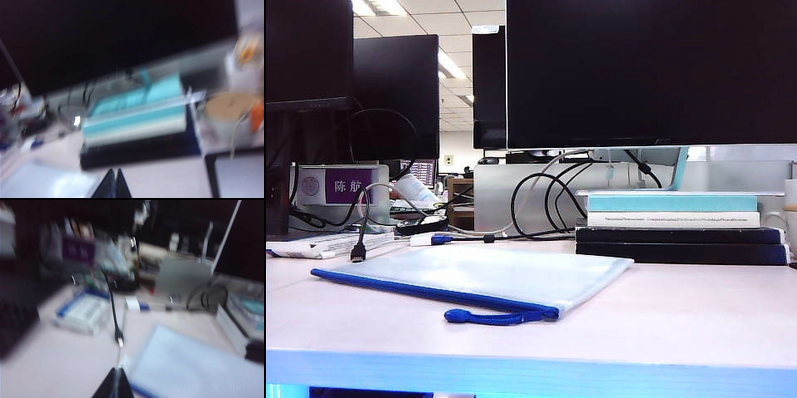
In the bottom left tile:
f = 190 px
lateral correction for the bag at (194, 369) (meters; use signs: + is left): -0.138
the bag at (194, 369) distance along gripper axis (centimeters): 22.7
